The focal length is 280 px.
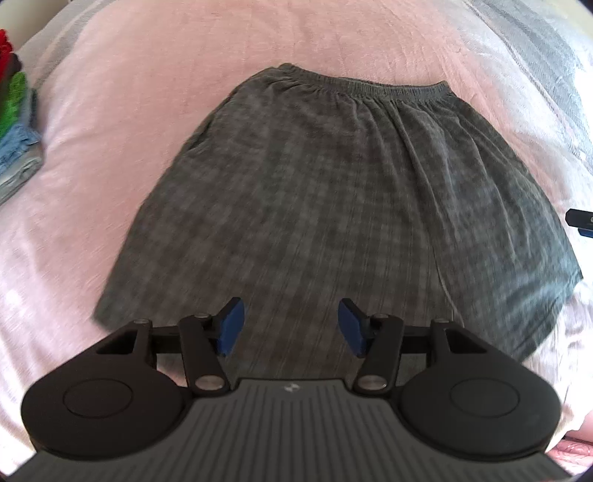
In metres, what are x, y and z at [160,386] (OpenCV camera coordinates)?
(-0.033, 0.036, 0.055)

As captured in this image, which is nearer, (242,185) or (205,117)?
(242,185)

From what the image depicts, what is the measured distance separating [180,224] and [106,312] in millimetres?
95

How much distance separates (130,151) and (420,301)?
1.005ft

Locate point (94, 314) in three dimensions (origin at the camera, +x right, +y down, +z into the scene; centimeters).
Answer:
(-16.4, 6.0, 17.6)

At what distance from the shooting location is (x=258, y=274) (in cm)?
20.1

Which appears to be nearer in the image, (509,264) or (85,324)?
(85,324)

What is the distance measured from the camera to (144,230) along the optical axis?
0.659 feet

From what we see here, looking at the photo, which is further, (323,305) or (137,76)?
(137,76)

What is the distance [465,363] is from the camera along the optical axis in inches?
2.42

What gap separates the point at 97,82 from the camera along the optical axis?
0.277 meters

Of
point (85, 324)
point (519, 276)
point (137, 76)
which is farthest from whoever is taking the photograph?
point (137, 76)

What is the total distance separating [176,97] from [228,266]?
21.9 cm

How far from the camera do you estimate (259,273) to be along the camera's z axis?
7.93 inches

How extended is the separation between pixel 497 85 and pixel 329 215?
1.527ft

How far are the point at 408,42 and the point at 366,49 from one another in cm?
10.6

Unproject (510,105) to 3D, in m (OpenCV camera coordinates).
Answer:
(0.387, -0.241, 0.344)

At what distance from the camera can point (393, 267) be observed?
21.0 centimetres

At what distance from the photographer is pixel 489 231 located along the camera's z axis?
0.748 feet

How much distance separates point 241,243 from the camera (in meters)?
0.207

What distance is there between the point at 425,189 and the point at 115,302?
284 millimetres

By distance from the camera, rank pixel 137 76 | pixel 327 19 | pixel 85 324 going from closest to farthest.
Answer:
pixel 85 324
pixel 137 76
pixel 327 19

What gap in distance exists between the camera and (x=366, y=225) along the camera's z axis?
0.224 m
